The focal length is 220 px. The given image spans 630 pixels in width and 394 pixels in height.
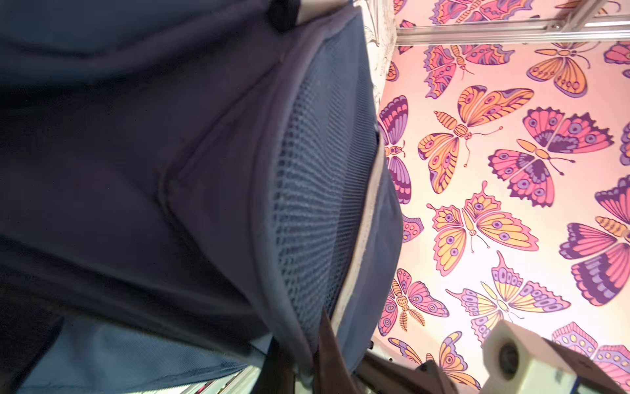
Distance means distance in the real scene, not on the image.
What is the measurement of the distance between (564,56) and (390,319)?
79.9cm

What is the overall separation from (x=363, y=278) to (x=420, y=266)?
0.635 meters

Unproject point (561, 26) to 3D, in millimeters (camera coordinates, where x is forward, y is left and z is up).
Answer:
(532, -619, 374)

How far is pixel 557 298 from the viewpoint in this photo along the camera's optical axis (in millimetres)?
526

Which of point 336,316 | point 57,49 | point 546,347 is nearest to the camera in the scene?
point 57,49

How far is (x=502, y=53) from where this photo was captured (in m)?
0.603

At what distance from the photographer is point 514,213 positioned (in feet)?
1.876

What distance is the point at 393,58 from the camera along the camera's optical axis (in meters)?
0.738

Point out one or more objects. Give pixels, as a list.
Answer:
- mesh side pocket [317, 191]

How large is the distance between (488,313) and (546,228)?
24.7 cm

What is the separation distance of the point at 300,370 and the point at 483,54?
0.862 meters

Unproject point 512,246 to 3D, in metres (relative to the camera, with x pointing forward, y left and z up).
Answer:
(0.571, -0.539, -0.131)

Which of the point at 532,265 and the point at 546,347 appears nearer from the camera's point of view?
the point at 546,347

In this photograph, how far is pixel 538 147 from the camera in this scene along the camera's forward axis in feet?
1.830

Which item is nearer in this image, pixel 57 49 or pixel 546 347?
pixel 57 49

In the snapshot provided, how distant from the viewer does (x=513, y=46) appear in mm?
593

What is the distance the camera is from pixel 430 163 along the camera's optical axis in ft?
2.209

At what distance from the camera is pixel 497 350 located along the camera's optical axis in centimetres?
14.5
